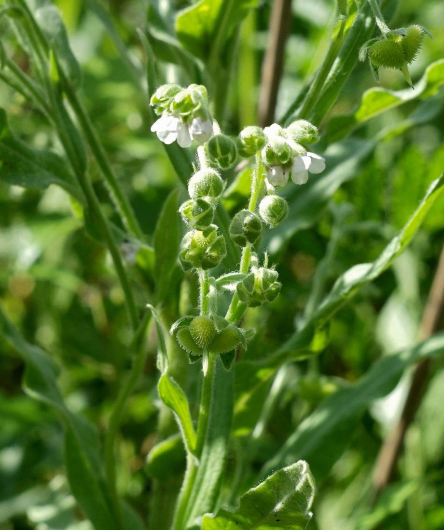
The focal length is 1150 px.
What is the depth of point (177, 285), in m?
0.210
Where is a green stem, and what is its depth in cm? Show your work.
Pixel: (102, 161)
Opposite edges: (61, 72), (138, 237)
Size in pixels = sqrt((138 - 61)^2 + (237 - 72)^2) = 182 px
True size: about 3.3 cm
Distance = focal length * true size / size in pixels = 1150 * 3.3 / 182 = 20.9 cm
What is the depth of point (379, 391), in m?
0.224
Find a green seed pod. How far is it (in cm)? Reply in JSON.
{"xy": [201, 249], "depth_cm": 16.5}
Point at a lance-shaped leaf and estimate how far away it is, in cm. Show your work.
Pixel: (178, 408)
Opposite edges: (163, 374), (193, 452)
Size in pixels = sqrt((193 - 163)^2 + (452 - 374)^2) = 84 px
True size: about 1.3 cm
Distance = focal length * true size / size in pixels = 1150 * 1.3 / 84 = 17.8 cm
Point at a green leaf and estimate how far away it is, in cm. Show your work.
Pixel: (213, 446)
Opposite edges: (193, 528), (221, 364)
Size in pixels = sqrt((221 - 193)^2 + (528 - 364)^2) = 166 px
True size: about 2.8 cm
Distance = focal length * true size / size in pixels = 1150 * 2.8 / 166 = 19.4 cm
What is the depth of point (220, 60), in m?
0.224
